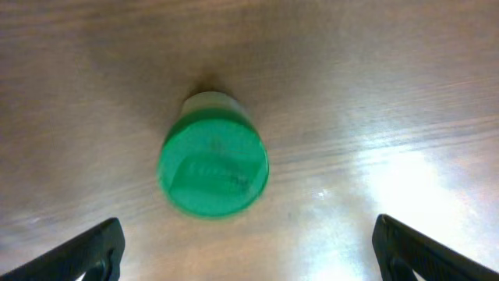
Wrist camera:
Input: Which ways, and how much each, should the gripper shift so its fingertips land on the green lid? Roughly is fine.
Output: To bring the fingertips to the green lid, the gripper must move 19 millimetres left, 2 millimetres up and 48 millimetres forward.
